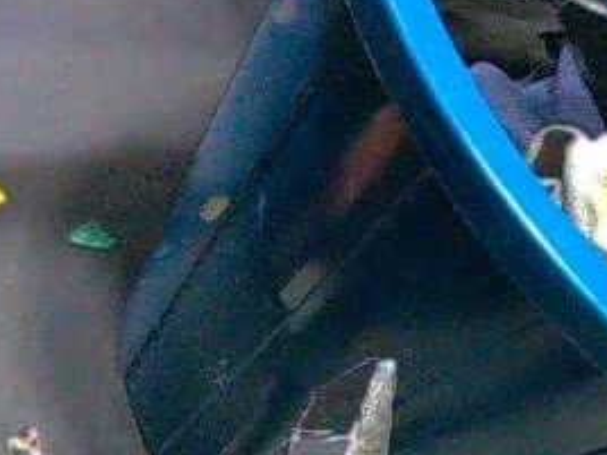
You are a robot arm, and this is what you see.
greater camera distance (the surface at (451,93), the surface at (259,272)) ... The surface at (259,272)
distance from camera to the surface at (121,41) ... 0.590 m
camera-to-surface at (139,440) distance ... 0.438 m
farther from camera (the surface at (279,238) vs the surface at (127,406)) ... The surface at (127,406)
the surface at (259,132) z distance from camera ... 0.310 m
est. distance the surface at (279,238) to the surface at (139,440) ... 0.176 m
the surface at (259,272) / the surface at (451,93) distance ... 0.143 m
